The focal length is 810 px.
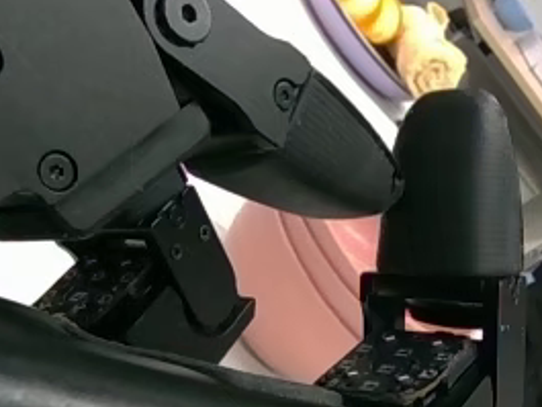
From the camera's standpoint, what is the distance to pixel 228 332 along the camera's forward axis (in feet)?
0.447

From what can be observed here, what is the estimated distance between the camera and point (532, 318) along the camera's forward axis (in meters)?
1.096

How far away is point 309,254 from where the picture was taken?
33.1 cm

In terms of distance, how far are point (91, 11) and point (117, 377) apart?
0.037m

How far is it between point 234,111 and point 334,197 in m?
0.024

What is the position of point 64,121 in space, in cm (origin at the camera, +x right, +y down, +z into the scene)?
(-2.0, -0.8, 8.4)

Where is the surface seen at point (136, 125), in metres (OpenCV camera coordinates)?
(-0.014, -0.008, 0.088)

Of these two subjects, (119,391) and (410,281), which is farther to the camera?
(410,281)

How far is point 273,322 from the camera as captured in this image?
0.358 metres

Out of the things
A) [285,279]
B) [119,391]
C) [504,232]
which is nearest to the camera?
[119,391]

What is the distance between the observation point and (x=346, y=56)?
78.5 centimetres

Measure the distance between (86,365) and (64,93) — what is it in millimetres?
28

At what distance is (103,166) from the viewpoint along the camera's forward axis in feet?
0.283

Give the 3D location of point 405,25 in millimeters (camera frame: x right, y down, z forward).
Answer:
(141, -184, 838)

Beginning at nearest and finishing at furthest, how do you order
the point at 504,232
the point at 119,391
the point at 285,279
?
the point at 119,391 < the point at 504,232 < the point at 285,279

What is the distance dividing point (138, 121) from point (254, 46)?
0.019 metres

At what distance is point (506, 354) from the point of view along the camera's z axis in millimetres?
130

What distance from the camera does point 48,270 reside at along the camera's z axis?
31.5cm

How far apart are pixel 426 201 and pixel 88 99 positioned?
0.217 feet

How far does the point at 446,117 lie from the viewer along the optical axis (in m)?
0.141

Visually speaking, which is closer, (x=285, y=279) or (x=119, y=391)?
(x=119, y=391)
